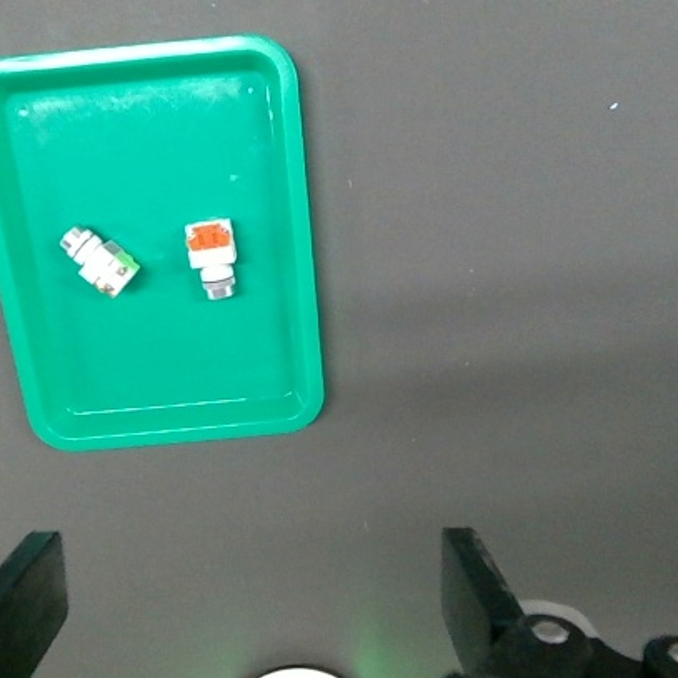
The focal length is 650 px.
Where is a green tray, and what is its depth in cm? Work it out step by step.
Position in the image: (142, 142)
Edge pixels: (124, 46), (162, 443)
Size in pixels = sqrt((162 - 124)^2 + (443 - 46)^2) = 399 px
Real size: about 33.1 cm
Depth = focal length * real size / size in pixels = 650 * 33.1 / 399 = 53.9 cm
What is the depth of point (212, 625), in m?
0.675
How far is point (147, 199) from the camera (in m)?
0.547
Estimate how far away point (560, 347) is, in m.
0.592
